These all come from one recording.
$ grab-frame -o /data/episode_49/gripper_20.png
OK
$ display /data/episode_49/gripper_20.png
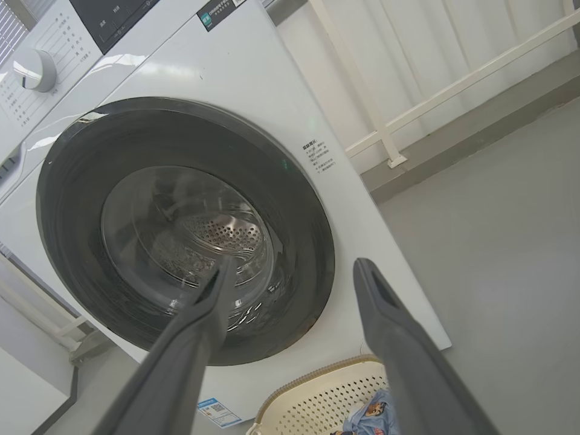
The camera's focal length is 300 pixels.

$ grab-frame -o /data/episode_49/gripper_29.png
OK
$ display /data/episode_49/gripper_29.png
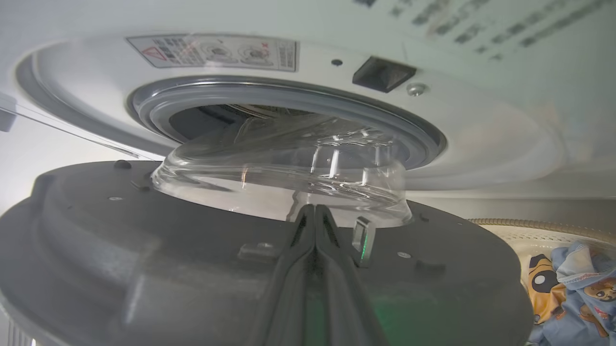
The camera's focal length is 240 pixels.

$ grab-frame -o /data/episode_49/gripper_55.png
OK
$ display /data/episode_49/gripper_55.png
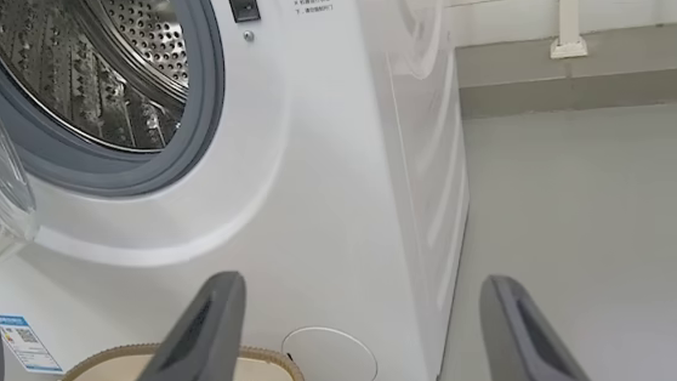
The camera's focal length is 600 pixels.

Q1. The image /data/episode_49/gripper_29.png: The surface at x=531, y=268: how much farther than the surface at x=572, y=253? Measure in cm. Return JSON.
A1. {"result_cm": 5.6}

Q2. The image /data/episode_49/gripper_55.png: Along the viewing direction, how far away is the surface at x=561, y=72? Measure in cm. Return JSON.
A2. {"result_cm": 114.3}

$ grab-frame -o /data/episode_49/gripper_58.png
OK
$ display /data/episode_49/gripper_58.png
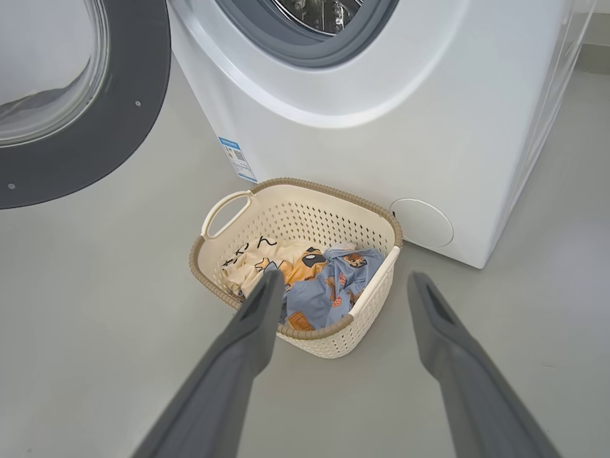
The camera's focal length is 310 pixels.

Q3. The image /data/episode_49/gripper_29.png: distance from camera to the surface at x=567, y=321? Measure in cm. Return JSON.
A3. {"result_cm": 30.8}

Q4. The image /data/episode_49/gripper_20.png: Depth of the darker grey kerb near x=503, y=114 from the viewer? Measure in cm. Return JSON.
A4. {"result_cm": 105.6}

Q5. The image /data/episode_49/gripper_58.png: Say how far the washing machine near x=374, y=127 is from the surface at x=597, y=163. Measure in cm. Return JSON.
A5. {"result_cm": 49.4}

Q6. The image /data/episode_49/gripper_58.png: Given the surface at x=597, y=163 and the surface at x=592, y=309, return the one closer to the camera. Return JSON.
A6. {"result": "surface at x=592, y=309"}

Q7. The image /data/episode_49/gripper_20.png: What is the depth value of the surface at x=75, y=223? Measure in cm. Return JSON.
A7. {"result_cm": 45.2}

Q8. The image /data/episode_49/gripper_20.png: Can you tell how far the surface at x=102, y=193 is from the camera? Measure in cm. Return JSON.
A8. {"result_cm": 44.1}

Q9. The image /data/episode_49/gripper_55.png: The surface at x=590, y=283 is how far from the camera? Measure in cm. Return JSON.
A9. {"result_cm": 74.7}

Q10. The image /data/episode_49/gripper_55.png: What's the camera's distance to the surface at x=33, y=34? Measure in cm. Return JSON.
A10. {"result_cm": 66.1}

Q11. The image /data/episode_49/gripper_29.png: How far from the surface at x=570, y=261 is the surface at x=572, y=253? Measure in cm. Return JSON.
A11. {"result_cm": 1.6}

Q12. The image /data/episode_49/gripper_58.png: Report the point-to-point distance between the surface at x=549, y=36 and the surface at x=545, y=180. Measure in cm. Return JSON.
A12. {"result_cm": 43.0}

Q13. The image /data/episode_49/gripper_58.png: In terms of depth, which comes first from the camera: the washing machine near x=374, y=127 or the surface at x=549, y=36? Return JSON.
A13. {"result": "surface at x=549, y=36"}

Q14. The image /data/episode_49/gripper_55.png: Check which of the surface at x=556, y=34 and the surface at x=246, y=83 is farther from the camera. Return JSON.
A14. {"result": "surface at x=556, y=34"}

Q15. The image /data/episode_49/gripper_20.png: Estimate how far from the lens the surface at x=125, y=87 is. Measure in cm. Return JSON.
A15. {"result_cm": 38.6}

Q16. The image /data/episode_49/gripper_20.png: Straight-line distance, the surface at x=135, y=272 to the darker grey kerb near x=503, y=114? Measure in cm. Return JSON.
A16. {"result_cm": 124.4}

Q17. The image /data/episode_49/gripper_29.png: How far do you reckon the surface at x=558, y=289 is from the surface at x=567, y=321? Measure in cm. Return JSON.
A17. {"result_cm": 4.3}

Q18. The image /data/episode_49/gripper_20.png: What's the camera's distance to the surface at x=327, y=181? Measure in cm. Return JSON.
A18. {"result_cm": 42.8}

